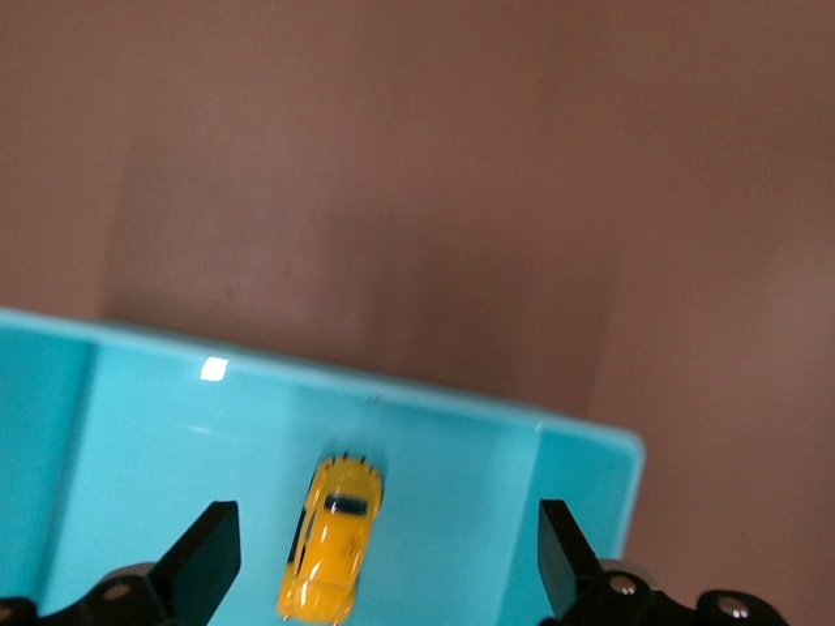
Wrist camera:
Which way is the car at column 343, row 502 from the fingertips, left or right, and how far?
Left: 36 millimeters.
left or right of the jaws: the teal tray at column 128, row 429
Left.
Distance the end effector must still advance to draw level with the teal tray at column 128, row 429?
136 millimeters.
How far forward until the jaws are level with the car at column 343, row 502?
127 millimeters.
